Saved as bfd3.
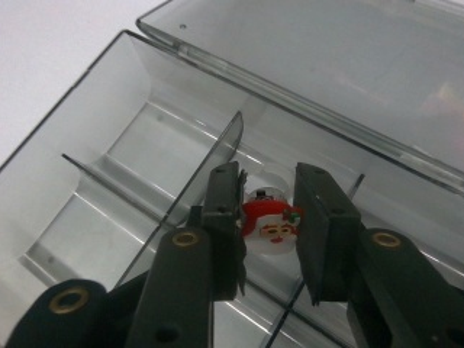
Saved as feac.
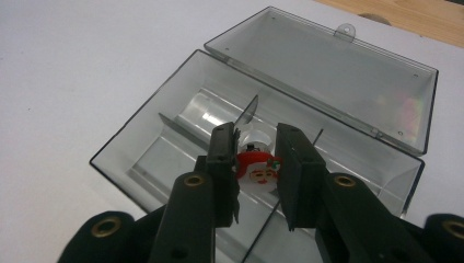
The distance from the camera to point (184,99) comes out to 8.6 inches.
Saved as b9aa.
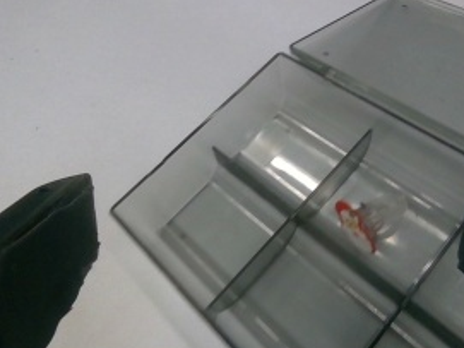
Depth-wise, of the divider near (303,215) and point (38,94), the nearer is the divider near (303,215).
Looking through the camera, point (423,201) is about 7.4 inches away.
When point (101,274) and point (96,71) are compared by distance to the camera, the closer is point (101,274).
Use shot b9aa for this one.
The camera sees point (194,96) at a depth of 10.2 inches.
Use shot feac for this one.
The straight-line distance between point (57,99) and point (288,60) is 9.5 inches.
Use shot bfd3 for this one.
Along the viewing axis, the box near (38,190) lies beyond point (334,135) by 1.1 inches.
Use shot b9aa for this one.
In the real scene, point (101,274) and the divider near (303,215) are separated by 4.6 inches, point to point.
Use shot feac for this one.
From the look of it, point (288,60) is 9.6 inches from the camera.
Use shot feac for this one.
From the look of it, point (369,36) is 9.9 inches from the camera.
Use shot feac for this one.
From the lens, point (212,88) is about 9.2 inches away.
